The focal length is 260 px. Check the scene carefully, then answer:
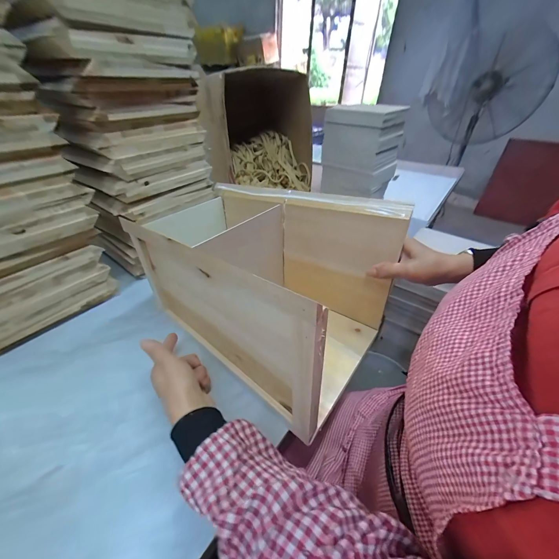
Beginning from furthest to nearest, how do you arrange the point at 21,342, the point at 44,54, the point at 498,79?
1. the point at 498,79
2. the point at 21,342
3. the point at 44,54

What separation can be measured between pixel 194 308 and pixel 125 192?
268 mm

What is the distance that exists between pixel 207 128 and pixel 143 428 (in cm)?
60.0

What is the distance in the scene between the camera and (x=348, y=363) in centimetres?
40.8

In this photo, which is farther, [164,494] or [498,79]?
[498,79]

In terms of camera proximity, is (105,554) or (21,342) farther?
(21,342)

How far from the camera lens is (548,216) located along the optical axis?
8.77 inches

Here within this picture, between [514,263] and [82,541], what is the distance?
48.7cm

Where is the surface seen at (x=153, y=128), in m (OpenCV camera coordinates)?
(-0.240, -0.288, 0.491)

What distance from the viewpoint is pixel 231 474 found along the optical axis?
224 mm

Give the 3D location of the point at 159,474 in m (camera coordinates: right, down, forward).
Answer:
(-0.142, 0.231, 0.306)

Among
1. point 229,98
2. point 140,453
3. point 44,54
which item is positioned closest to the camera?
point 140,453

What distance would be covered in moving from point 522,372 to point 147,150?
0.596 metres

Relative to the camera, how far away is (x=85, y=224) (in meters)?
0.440

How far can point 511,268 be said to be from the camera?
20.4 cm

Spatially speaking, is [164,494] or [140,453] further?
[140,453]

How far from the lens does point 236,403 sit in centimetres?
37.6

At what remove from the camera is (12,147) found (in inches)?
13.93

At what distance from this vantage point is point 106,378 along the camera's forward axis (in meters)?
0.406

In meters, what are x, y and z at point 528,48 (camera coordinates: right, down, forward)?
(1.296, -1.202, 1.339)

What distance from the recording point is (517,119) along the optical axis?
4.601 feet

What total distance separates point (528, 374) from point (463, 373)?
1.50 inches

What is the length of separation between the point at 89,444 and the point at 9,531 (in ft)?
0.290
